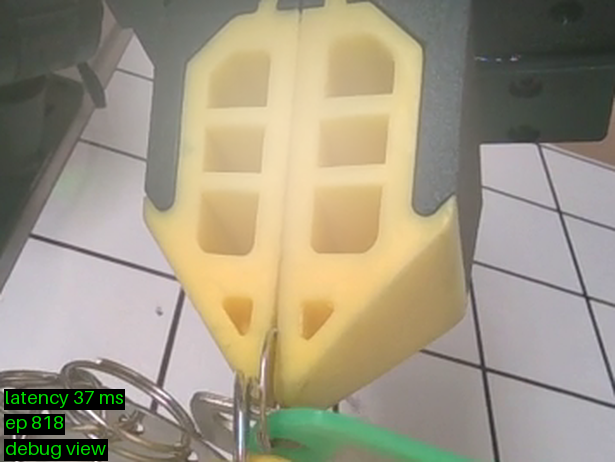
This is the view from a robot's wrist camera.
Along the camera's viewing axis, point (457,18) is 0.102 m out.
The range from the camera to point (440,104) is 0.101 m.
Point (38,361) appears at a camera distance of 0.338 m.
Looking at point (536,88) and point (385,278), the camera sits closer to point (385,278).
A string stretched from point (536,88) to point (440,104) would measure 0.055 m.
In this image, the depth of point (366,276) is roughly 0.099 m.
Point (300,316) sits 0.101 m from the camera.
